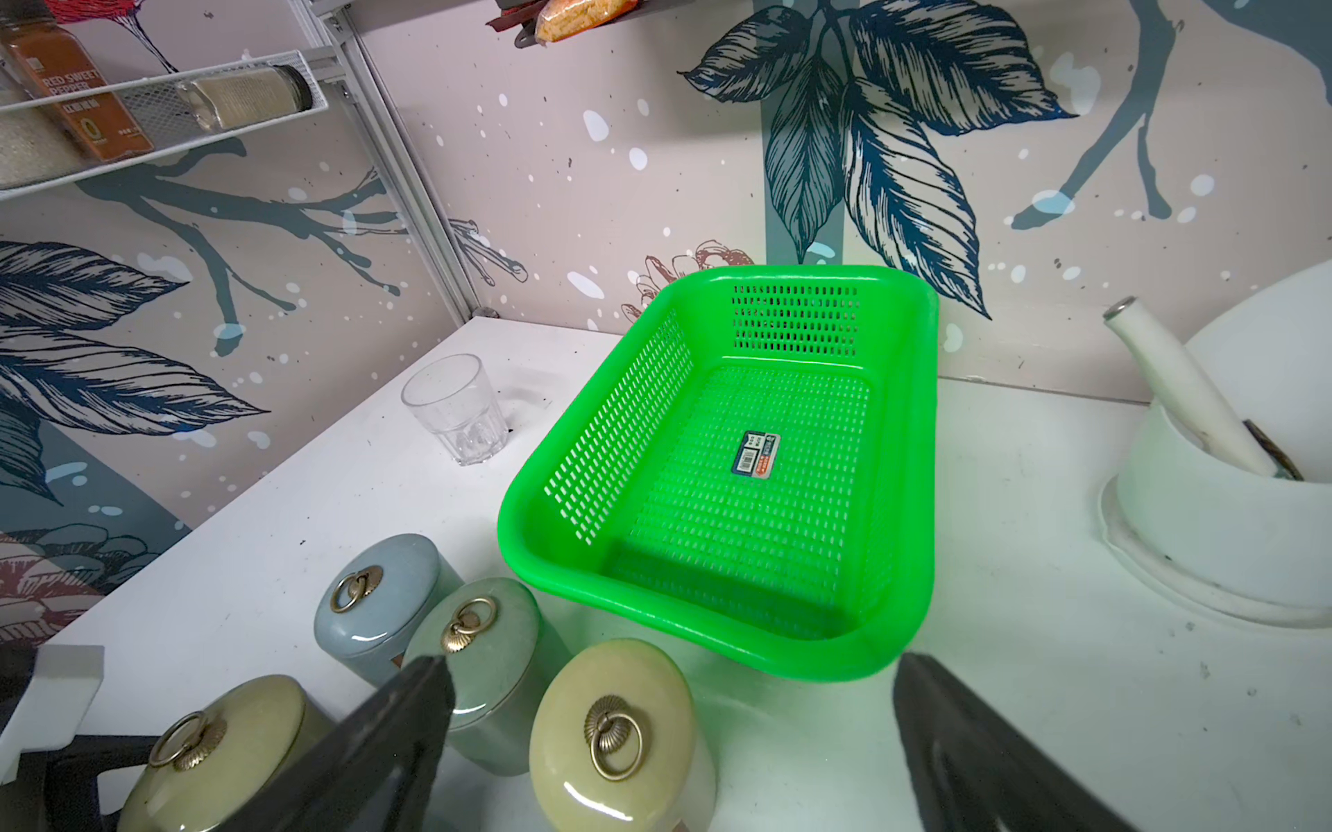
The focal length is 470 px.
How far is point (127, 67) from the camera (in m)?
0.47
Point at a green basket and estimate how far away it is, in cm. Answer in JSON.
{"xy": [784, 570], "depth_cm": 34.8}
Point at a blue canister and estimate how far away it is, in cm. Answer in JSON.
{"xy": [399, 579], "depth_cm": 29.9}
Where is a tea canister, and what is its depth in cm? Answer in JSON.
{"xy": [621, 760], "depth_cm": 19.9}
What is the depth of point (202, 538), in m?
0.51
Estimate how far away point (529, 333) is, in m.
0.71
